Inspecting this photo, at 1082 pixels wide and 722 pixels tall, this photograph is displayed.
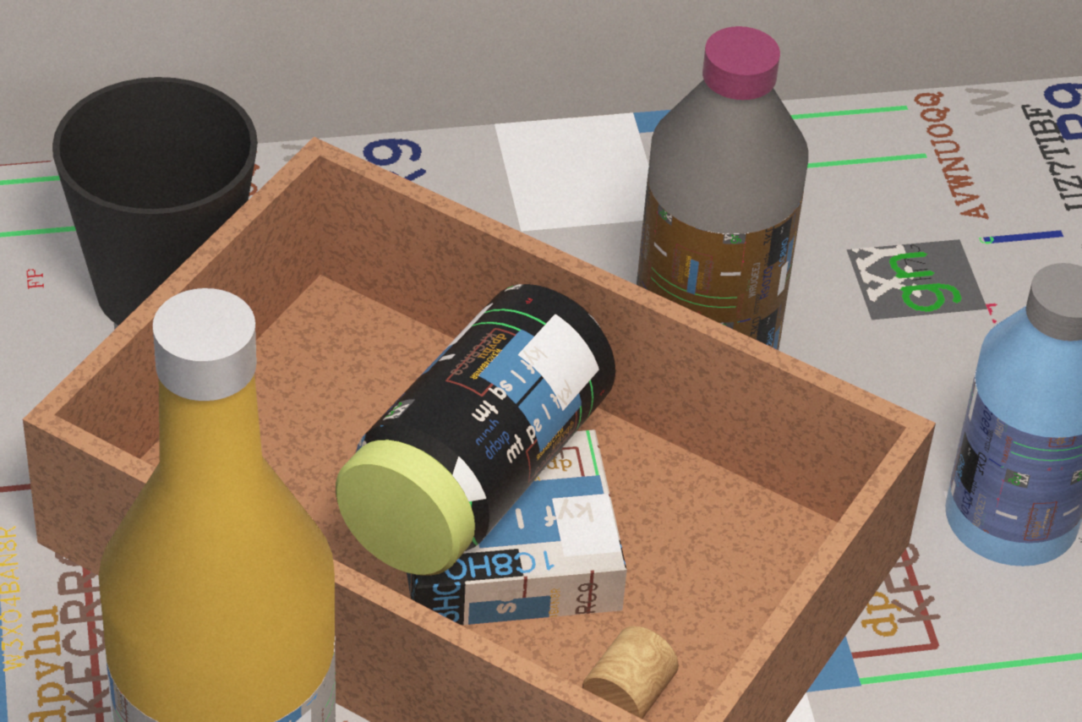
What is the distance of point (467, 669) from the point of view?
41.61 inches

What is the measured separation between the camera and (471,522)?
1102mm

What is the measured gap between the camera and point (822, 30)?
4.994 ft

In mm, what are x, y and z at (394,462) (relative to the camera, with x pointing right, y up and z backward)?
(-56, -39, -1090)

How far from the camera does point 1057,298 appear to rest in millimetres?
1108

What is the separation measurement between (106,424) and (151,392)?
3.0 cm

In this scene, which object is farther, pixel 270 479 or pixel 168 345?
pixel 270 479

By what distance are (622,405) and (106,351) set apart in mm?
225

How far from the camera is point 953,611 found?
1170mm

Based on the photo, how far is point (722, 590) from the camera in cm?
116.8

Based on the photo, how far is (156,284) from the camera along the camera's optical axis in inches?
48.18

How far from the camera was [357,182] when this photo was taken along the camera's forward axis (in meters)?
1.228

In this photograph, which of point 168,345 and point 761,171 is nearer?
point 168,345

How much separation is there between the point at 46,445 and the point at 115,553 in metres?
0.218

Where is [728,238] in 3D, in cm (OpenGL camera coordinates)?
(7.7, 5.0, -117.0)

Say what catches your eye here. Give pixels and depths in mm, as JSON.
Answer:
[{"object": "jar", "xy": [475, 429], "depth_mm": 1107}]

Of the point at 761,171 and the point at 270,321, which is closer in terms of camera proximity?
the point at 761,171

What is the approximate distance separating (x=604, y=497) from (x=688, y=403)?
6.4 cm
